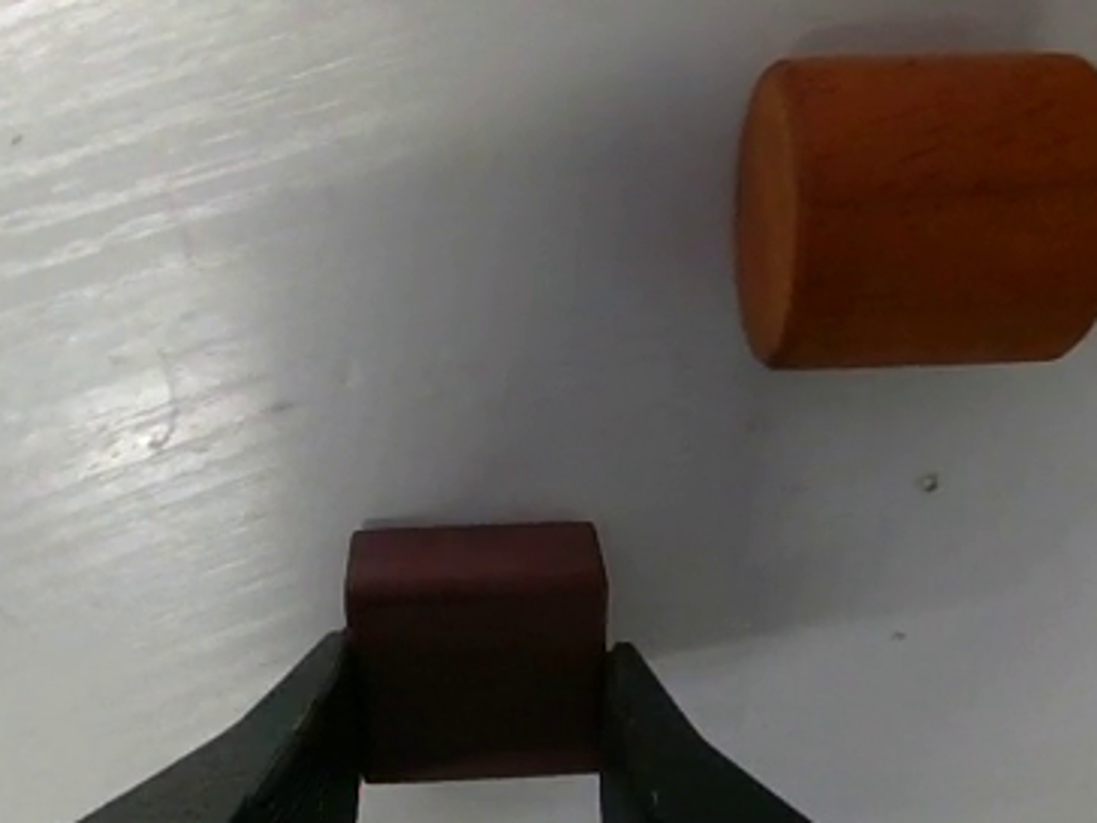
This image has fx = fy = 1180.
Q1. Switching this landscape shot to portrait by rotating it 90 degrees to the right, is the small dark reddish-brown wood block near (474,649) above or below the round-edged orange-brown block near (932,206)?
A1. above

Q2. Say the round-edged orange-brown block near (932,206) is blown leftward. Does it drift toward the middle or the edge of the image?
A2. the middle

